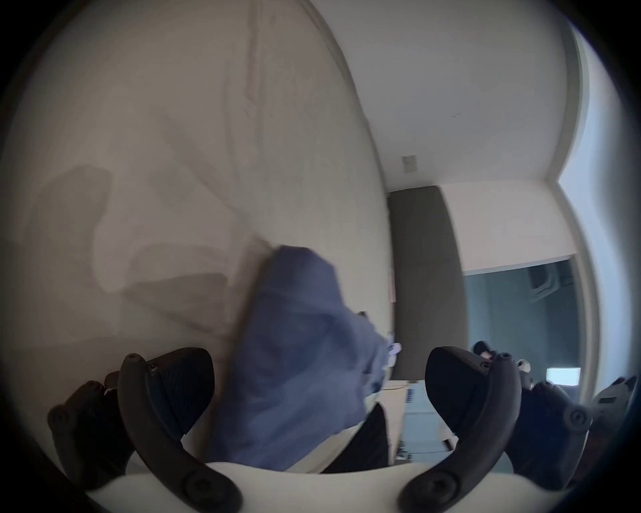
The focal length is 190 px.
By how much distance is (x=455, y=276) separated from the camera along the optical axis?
104.3 centimetres

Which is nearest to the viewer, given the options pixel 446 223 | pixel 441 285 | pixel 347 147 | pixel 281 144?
pixel 281 144

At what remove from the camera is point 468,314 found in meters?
0.91

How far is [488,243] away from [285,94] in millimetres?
1579

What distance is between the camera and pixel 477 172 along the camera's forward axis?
118.6cm

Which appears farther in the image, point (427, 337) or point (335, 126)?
point (427, 337)

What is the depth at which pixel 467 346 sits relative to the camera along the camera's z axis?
83.0 centimetres

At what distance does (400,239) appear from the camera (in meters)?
1.32

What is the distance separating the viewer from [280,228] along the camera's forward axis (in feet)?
0.53

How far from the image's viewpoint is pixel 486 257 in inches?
40.58

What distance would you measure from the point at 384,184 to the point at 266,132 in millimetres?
1338

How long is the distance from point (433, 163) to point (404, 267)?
2.992ft

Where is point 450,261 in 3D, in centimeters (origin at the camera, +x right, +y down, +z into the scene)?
(88.2, 3.0, 109.6)

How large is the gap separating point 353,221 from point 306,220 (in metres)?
0.20

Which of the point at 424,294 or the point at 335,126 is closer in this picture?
the point at 335,126

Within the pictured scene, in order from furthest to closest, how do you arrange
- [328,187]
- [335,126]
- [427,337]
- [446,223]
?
1. [446,223]
2. [427,337]
3. [335,126]
4. [328,187]

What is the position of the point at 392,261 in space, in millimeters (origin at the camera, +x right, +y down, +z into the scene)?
(488, 31, 1234)

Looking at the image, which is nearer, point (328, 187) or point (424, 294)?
point (328, 187)

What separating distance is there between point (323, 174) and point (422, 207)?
1402 millimetres

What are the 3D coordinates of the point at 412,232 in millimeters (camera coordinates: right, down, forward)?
(687, -184, 1305)

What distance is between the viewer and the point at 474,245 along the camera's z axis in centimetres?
110.7

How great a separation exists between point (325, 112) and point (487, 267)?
4.662 ft

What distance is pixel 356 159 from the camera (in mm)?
459
